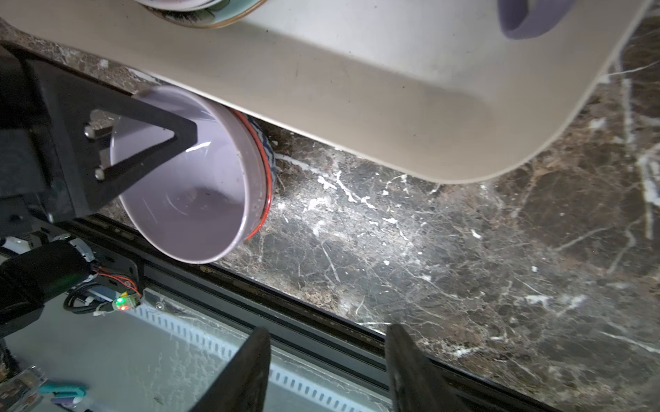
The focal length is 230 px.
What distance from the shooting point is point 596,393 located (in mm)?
232

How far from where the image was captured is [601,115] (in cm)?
16.0

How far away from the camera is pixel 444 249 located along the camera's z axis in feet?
0.71

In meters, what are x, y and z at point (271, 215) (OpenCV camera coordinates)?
(-0.062, 0.009, 0.248)

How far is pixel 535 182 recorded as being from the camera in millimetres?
182

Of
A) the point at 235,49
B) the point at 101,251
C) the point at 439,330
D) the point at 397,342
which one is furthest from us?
the point at 101,251

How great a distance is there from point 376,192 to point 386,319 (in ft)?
0.45

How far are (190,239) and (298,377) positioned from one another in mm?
240

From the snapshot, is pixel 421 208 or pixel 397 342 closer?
pixel 397 342

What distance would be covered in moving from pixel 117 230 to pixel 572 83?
46.3cm

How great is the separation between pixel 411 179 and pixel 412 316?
141 millimetres

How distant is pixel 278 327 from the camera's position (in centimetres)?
30.0

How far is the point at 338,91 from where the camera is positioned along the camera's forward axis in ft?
0.63

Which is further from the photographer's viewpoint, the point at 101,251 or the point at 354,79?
the point at 101,251

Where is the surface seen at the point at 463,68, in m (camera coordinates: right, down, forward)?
(0.096, -0.092, 0.168)

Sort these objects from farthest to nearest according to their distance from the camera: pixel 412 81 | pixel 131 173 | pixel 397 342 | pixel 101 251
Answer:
pixel 101 251, pixel 412 81, pixel 131 173, pixel 397 342

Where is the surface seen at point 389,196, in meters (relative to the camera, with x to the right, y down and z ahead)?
(0.054, -0.008, 0.212)

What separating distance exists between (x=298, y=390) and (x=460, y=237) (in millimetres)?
297

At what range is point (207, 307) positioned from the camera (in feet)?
1.06

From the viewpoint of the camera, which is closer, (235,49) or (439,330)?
(235,49)

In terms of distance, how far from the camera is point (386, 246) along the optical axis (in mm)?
230

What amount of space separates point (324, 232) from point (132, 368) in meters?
0.47

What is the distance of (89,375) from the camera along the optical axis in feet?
1.56
